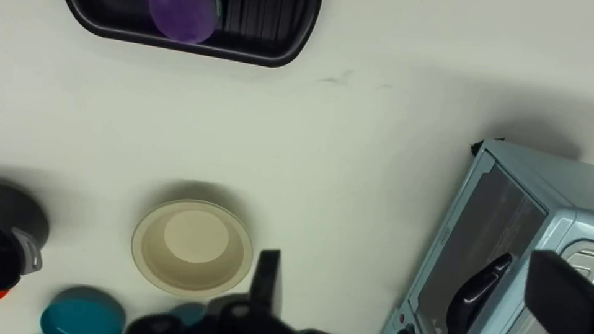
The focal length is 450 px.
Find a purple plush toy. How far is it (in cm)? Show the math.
Pixel: (182, 4)
Opposite edges: (150, 13), (217, 13)
Size in pixels = 217 - 150 = 67 px
Real size ≈ 6.5 cm
Depth = focal length · real size / size in pixels = 450 · 6.5 / 67 = 43.7 cm
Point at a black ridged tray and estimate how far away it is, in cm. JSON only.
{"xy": [270, 11], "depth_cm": 48.7}
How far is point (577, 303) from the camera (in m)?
0.129
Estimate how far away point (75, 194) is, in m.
0.588
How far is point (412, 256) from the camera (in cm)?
69.2
